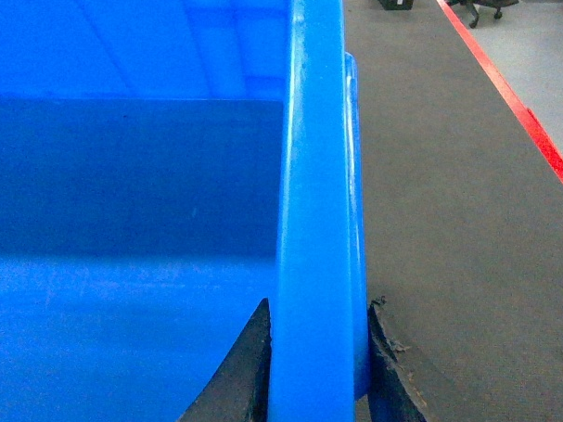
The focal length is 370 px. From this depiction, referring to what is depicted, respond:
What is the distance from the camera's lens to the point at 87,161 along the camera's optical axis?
28.3 cm

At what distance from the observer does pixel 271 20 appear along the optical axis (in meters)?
0.227

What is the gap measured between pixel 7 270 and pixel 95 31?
0.562 feet

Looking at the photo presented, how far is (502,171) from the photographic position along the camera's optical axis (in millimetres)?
564

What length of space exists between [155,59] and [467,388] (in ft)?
1.233

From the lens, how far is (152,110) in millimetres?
295

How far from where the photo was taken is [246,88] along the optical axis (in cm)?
27.9

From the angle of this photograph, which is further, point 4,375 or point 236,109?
point 236,109

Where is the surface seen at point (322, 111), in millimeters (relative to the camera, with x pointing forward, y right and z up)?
(89, 10, 24)

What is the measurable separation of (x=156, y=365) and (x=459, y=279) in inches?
13.45

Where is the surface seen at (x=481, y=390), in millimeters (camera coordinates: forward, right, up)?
(326, 181, -162)

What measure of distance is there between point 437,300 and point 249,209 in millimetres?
253

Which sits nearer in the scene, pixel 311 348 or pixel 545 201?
pixel 311 348

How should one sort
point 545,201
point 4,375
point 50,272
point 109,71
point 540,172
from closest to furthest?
point 4,375 < point 50,272 < point 109,71 < point 545,201 < point 540,172

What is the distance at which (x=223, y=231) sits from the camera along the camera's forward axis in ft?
0.841

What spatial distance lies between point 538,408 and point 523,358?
4.5cm

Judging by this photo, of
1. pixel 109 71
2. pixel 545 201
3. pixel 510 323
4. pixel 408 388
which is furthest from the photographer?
pixel 545 201

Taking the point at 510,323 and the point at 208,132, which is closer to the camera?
the point at 208,132

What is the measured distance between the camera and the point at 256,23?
23.0 cm

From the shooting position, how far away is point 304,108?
8.9 cm

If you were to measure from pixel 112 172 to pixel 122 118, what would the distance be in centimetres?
4.7

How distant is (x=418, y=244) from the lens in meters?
0.456

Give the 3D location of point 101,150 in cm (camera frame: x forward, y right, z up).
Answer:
(28.6, -13.9, 4.6)
